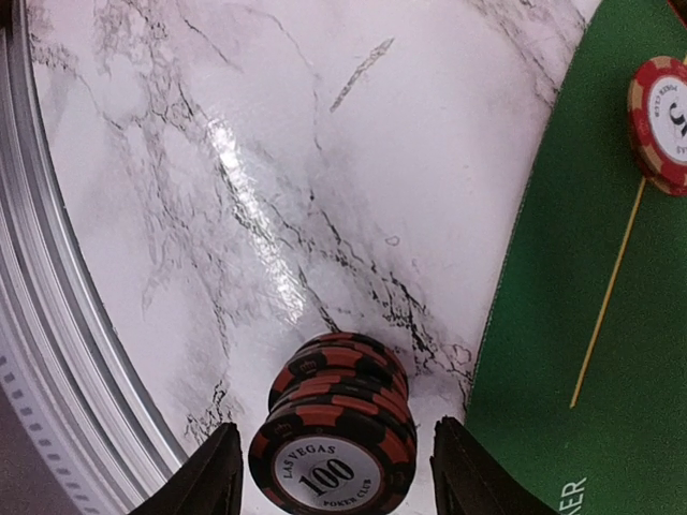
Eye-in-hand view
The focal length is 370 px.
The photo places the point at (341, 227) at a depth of 10cm.
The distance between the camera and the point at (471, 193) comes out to 10cm.
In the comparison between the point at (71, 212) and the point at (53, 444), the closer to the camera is the point at (71, 212).
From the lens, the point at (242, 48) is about 10cm away.
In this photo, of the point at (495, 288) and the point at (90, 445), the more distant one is the point at (90, 445).
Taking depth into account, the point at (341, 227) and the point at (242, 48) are 6cm apart.
